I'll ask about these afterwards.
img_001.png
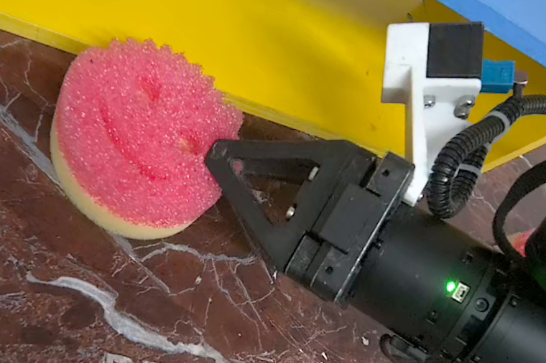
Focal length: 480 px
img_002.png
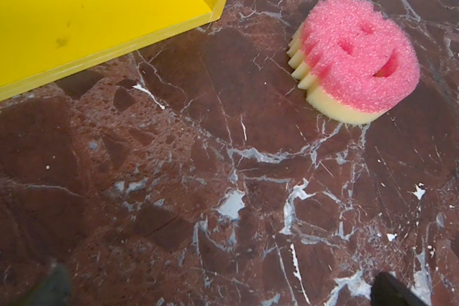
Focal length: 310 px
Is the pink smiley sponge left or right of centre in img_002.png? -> right
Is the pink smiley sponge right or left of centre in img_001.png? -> left
